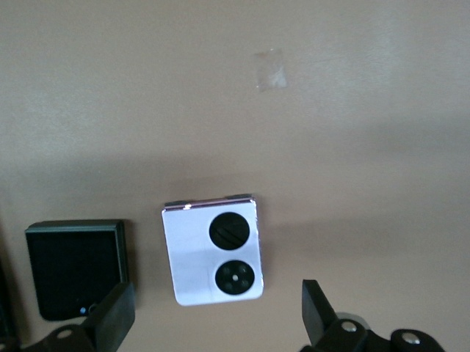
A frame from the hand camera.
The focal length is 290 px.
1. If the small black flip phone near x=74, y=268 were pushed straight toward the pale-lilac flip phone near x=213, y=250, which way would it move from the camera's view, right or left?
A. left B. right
B
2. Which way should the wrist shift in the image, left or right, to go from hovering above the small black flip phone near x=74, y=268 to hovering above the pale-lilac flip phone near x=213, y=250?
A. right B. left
A
